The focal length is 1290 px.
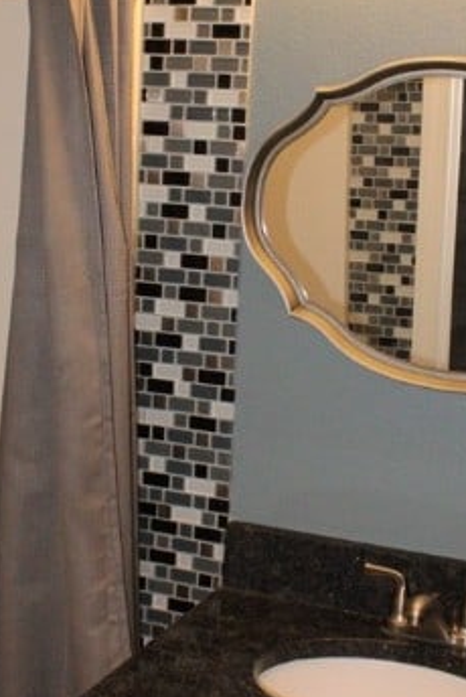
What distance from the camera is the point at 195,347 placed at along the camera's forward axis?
2.13 metres

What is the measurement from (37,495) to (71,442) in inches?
4.3

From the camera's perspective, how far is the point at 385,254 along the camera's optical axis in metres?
1.99

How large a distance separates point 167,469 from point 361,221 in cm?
54

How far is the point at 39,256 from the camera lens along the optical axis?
1892mm

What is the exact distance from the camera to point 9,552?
1.97 metres

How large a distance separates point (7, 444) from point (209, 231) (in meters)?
0.47

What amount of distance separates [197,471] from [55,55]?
0.72 m

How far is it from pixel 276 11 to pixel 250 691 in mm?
1016

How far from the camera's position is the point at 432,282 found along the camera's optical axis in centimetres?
196

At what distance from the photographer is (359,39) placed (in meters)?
1.95

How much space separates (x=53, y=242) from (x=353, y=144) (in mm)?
490

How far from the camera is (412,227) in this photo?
1.96m

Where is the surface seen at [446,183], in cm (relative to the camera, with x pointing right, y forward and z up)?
(33, 193, 25)

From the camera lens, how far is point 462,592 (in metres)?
1.99

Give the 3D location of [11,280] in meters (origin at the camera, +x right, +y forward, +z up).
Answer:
(-0.39, 2.27, 0.12)

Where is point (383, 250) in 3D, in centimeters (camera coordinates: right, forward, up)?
(23, 199, 15)

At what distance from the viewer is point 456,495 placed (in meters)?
2.00
